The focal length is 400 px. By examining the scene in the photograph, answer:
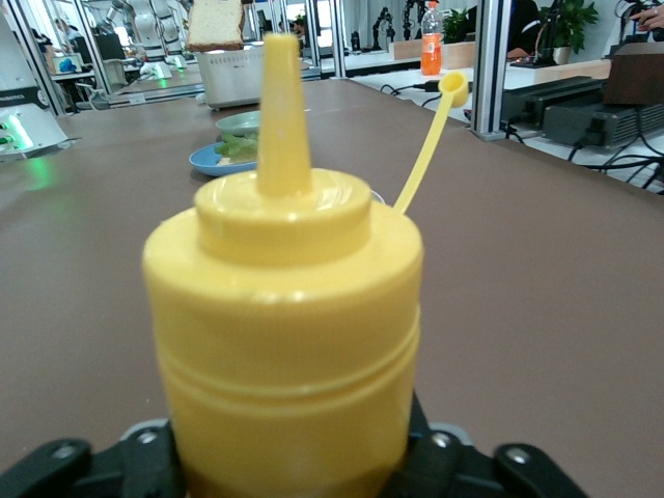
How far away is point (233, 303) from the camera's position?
68mm

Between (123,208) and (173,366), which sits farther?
(123,208)

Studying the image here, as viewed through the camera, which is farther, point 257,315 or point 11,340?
point 11,340

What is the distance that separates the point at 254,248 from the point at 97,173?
85.5cm

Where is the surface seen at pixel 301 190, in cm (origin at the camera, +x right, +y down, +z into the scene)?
(-0.6, -1.1, 7.6)

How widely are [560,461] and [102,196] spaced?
69.9 centimetres

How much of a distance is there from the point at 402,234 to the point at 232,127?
3.071 ft

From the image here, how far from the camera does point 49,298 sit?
0.392 meters

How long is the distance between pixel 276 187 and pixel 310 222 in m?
0.010

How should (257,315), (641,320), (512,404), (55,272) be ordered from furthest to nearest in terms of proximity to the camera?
(55,272) > (641,320) > (512,404) > (257,315)

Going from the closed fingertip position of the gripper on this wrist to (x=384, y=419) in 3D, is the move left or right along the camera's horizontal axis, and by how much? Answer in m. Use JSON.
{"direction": "right", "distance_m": 0.022}

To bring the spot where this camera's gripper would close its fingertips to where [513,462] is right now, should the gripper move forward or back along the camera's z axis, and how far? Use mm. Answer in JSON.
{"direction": "back", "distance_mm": 64}

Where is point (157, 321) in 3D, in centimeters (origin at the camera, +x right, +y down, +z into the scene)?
(-3.5, 1.4, 7.8)

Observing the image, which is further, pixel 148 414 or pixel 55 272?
pixel 55 272

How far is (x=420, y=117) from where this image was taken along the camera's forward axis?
0.925 m

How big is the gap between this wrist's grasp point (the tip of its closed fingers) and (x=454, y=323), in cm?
17.1

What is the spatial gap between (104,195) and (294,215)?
0.702 m

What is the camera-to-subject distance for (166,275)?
7.3 cm

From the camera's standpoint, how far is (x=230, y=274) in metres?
0.072

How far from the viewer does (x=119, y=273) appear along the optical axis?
16.51 inches

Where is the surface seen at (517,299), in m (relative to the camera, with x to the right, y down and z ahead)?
(0.146, 0.039, 0.319)

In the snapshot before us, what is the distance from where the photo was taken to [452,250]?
0.395 meters

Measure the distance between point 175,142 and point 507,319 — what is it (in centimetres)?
88.8

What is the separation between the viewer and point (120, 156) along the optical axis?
0.895 meters

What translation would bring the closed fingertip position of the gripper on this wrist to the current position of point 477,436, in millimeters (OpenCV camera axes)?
(89, 42, 55)

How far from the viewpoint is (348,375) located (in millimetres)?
75

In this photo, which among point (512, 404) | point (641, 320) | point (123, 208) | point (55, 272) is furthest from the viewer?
point (123, 208)
